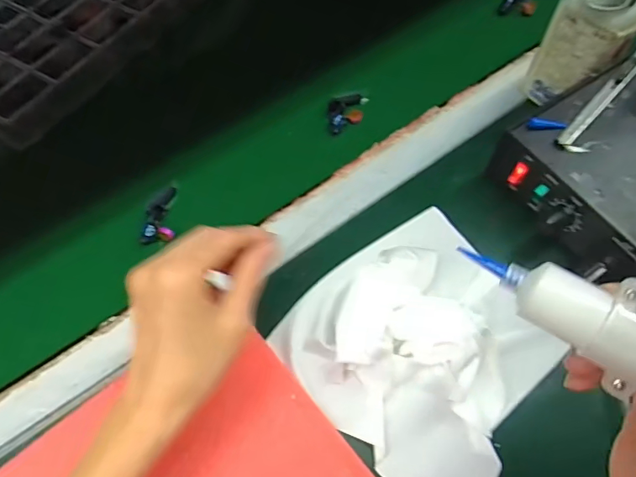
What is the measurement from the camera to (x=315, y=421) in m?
0.322

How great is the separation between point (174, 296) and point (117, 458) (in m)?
0.082

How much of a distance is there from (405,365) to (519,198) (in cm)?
16.7

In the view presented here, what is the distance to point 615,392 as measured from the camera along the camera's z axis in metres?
0.190

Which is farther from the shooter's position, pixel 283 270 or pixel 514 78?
pixel 514 78

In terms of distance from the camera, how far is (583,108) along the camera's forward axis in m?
0.372

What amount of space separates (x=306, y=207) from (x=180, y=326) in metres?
0.190

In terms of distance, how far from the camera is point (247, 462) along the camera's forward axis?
1.032ft

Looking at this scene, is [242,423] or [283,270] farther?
[283,270]

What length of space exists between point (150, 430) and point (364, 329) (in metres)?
0.143

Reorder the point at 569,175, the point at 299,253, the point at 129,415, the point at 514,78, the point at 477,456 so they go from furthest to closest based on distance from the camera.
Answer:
the point at 514,78 > the point at 299,253 > the point at 569,175 > the point at 477,456 > the point at 129,415

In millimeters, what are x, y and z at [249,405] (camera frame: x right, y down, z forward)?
(-46, 112, 330)

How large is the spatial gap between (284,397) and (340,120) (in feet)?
0.816

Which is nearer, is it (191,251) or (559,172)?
(191,251)

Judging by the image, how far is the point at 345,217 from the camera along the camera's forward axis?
1.339ft

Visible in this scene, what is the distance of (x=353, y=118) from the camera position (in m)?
0.458

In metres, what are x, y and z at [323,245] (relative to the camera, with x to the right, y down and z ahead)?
(0.005, 0.006, 0.400)

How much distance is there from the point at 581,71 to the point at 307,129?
23.4 centimetres

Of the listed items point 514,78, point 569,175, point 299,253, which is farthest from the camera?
point 514,78

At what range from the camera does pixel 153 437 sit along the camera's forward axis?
245 mm

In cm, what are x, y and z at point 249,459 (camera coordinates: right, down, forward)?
(-4.4, 14.2, 31.5)

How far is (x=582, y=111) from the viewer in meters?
0.371

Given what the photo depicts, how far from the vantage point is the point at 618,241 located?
1.090 ft
